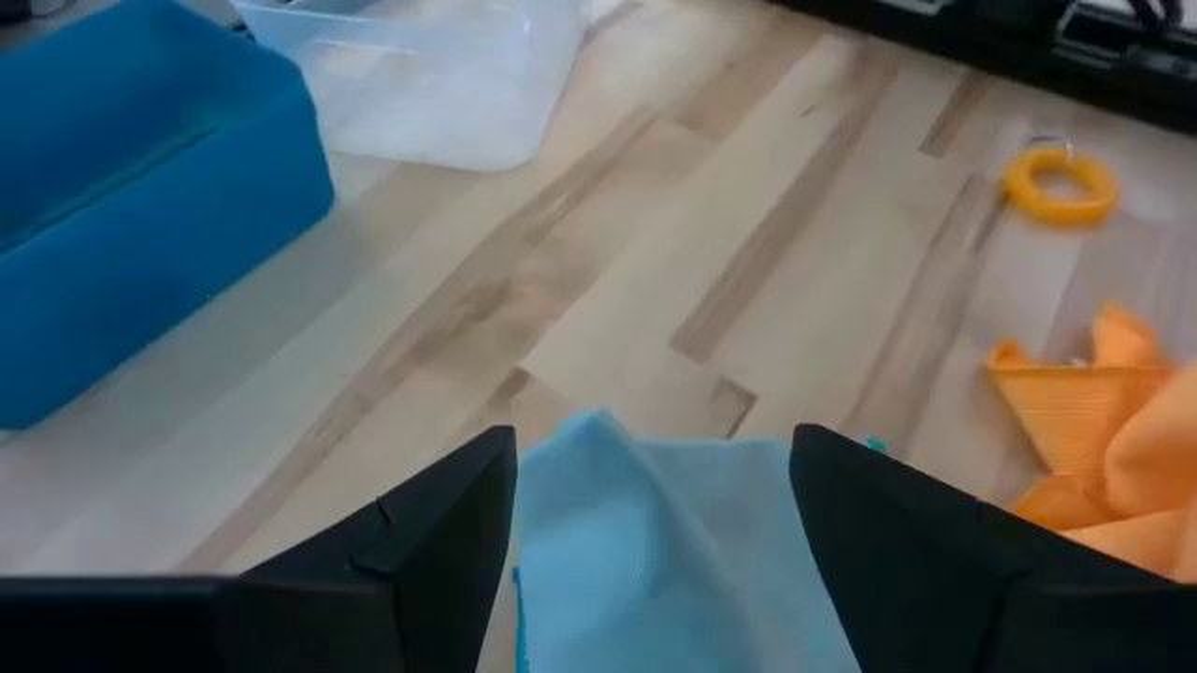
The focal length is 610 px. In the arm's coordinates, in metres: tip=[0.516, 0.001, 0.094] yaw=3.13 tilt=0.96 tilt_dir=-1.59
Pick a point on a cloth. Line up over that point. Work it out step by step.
Cloth: pixel (670, 586)
Spot straight below the gripper: (654, 476)
Error right in the image: about 0.003 m
Error up in the image: about -0.018 m
Image right, in the arm's axes = (cos(yaw), sin(yaw)) = (cos(3.13), sin(3.13)) = (-1.000, 0.012)
Image up, in the arm's axes = (-sin(yaw), cos(yaw)) = (-0.012, -1.000)
Move = error right * image right + error up * image up = 0.003 * (-1.000, 0.012) + (-0.018) * (-0.012, -1.000) = (-0.003, 0.018) m
Goal = tip + move = (0.516, 0.001) + (-0.003, 0.018) = (0.513, 0.019) m
Distance to move = sqrt((-0.003)^2 + 0.018^2) = 0.018 m
Lined up to begin with (within 0.02 m)? 0.018 < 0.02, so yes
